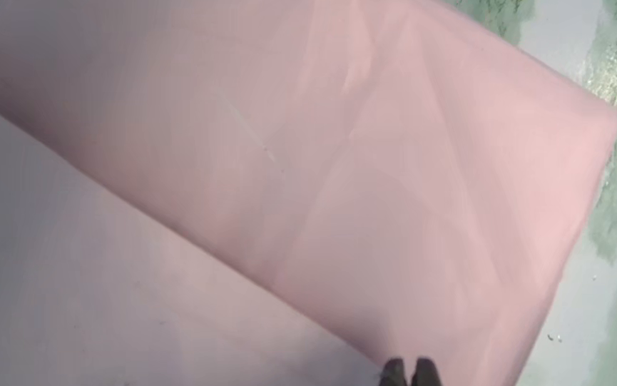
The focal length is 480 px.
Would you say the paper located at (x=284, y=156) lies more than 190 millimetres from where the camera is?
no

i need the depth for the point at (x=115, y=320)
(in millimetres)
105 millimetres

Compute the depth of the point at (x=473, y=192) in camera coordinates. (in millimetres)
99 millimetres

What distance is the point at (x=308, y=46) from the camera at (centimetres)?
10.2 centimetres

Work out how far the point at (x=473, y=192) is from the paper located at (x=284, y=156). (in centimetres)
4.1 centimetres

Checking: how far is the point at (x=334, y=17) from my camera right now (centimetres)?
10.1 centimetres

